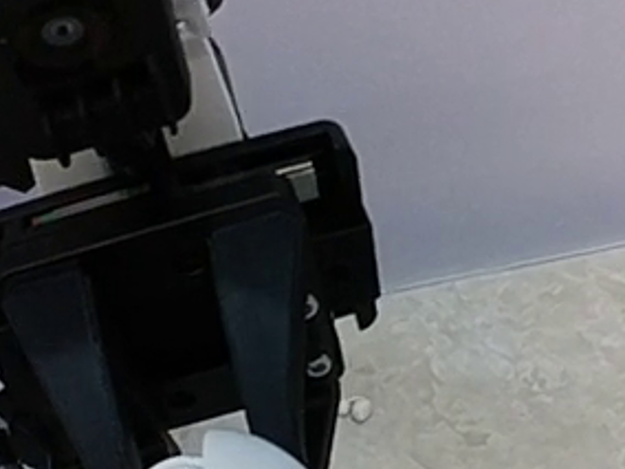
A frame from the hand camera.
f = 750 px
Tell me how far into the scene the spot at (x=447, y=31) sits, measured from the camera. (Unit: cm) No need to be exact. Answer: 59
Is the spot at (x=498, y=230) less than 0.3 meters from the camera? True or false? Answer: false
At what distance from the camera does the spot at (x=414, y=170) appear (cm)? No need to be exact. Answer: 66
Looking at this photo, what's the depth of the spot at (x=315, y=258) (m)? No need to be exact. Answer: 0.18
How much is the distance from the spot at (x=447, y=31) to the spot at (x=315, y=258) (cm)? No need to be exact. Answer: 45
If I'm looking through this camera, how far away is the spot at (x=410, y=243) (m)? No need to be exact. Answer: 0.70
